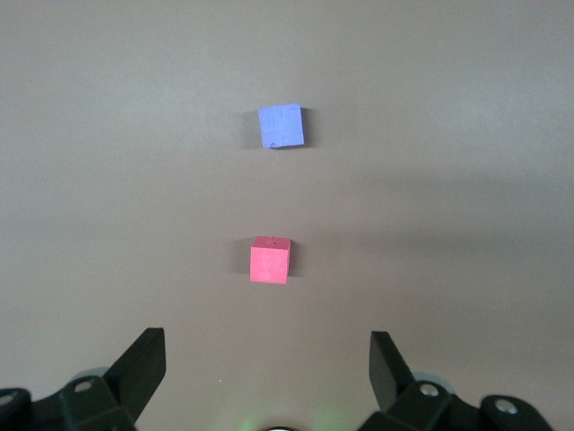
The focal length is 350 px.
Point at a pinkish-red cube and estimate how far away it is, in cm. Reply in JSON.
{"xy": [270, 259], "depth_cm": 55.7}
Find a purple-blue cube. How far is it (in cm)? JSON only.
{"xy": [281, 125], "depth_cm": 50.8}
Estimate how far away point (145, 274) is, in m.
0.638
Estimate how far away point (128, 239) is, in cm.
62.4
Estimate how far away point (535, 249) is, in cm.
58.5
